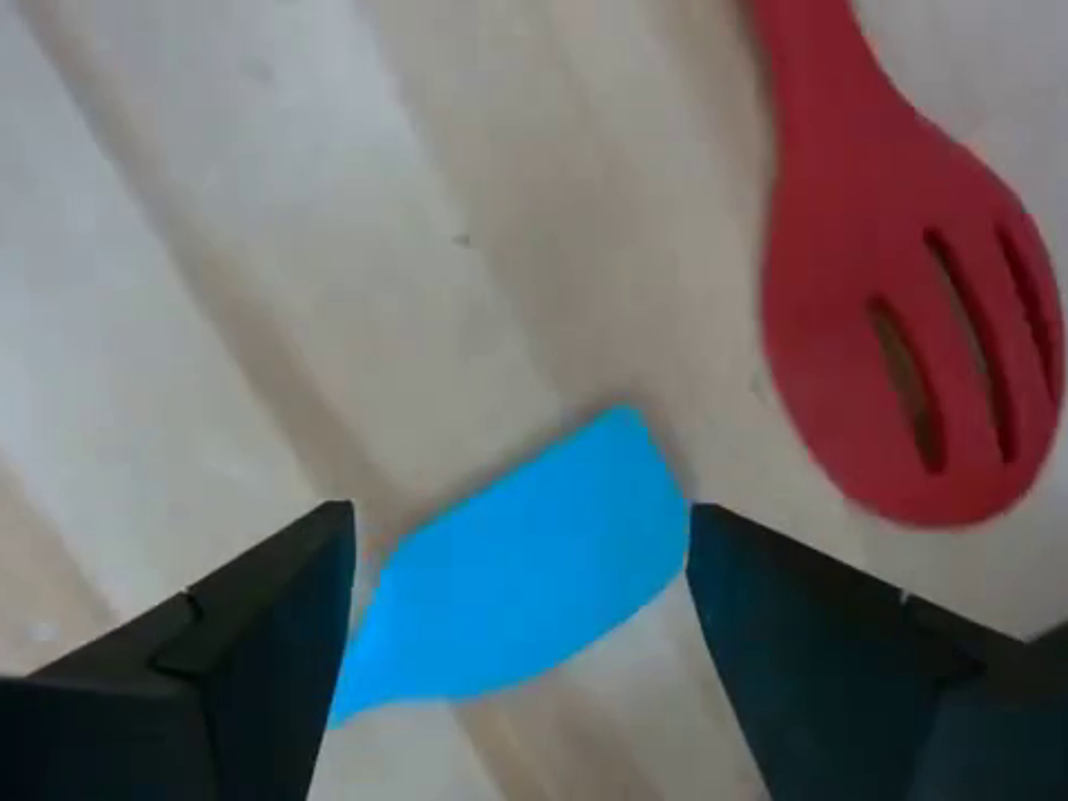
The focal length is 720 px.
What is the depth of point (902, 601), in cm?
7.3
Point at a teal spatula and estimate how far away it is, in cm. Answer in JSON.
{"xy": [544, 559], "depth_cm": 13.3}
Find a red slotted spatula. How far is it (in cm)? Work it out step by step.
Position in the image: (913, 330)
Edge pixels: (902, 96), (922, 523)
Size in pixels = sqrt((922 - 902)^2 + (523 - 96)^2) = 427 px
True size ≈ 7.8 cm
Depth = focal length * true size / size in pixels = 720 * 7.8 / 427 = 13.2 cm
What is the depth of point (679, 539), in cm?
13.6
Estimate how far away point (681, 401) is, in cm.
13.1
